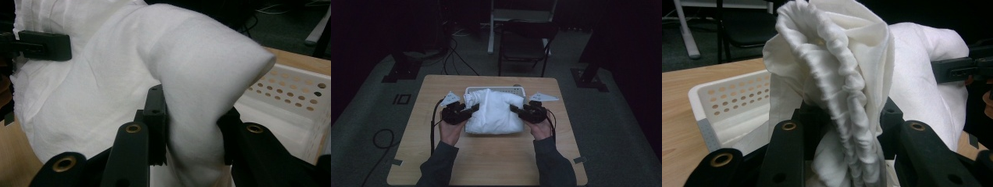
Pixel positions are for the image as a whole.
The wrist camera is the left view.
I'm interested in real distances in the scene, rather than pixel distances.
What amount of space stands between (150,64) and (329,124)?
0.221 meters

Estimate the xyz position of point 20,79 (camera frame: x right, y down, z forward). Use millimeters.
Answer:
(-137, -13, 173)

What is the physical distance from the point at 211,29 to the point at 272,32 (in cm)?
168.9

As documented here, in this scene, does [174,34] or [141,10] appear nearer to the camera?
[174,34]

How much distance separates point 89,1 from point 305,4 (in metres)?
1.951

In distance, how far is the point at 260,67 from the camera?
2.75 inches

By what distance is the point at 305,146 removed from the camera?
0.262 metres

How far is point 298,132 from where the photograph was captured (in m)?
0.278

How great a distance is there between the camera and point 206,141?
0.261 feet

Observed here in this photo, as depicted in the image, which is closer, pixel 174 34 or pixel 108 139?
pixel 174 34

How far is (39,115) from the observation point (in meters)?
0.153

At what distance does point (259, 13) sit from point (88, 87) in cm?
197.5

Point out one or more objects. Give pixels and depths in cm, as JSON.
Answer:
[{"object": "cloth", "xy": [197, 75], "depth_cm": 7.9}]

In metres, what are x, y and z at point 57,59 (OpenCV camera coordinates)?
(-0.099, -0.031, 0.167)

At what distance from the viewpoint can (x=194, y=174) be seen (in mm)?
86

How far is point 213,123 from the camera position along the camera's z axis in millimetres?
78

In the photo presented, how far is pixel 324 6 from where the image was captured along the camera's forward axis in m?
1.532

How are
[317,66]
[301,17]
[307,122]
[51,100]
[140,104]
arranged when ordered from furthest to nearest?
[301,17], [317,66], [307,122], [51,100], [140,104]
